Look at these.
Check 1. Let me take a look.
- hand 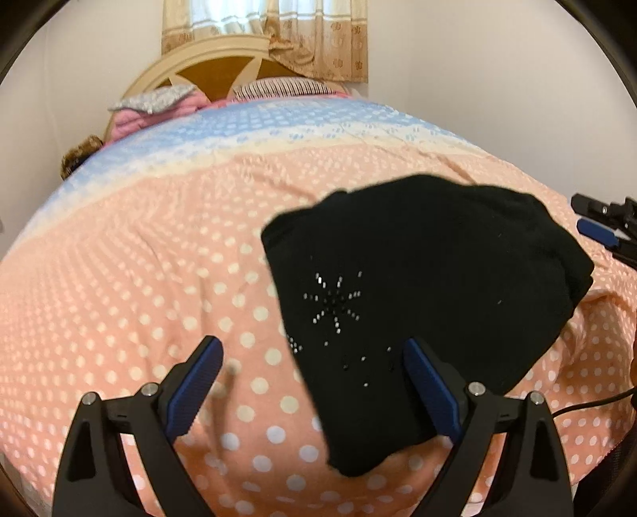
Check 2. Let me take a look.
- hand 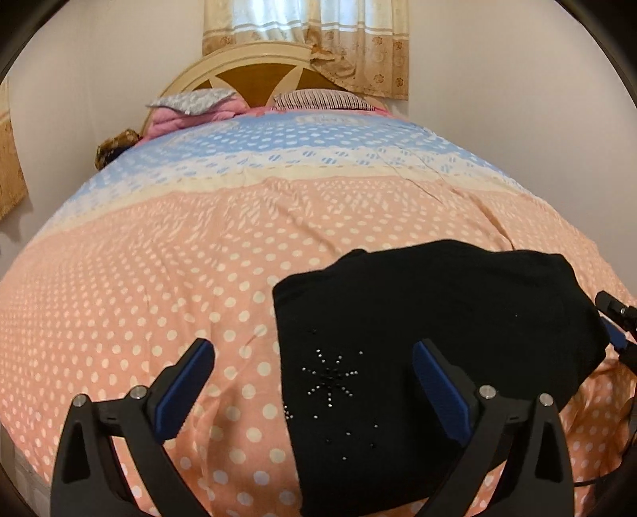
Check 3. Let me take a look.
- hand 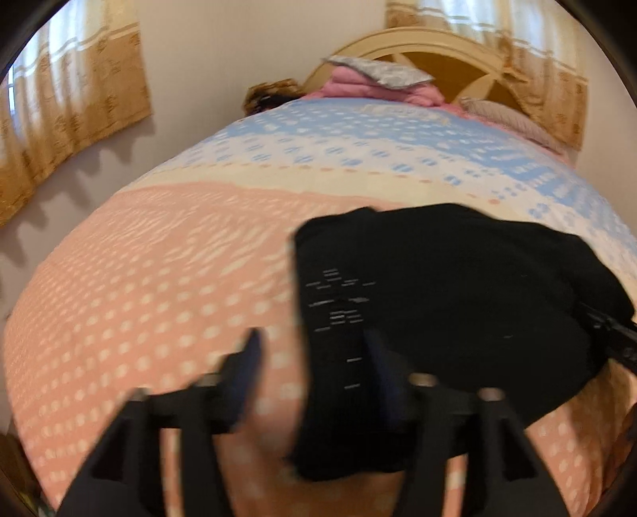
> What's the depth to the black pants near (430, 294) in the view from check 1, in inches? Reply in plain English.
The depth is 4.8 in.
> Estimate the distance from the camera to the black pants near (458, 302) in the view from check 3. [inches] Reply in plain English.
That's 4.5 in.
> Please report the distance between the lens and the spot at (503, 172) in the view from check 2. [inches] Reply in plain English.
Around 23.0 in.
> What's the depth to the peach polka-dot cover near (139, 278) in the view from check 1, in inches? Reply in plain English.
Depth: 7.3 in.
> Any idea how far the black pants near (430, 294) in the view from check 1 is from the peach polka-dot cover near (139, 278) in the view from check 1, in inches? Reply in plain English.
Looks like 9.1 in.
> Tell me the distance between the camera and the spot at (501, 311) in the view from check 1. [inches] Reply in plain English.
It's roughly 4.3 in from the lens.
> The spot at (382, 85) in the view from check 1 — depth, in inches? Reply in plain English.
61.5 in.
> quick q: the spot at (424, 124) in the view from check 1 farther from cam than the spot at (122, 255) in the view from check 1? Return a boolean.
true
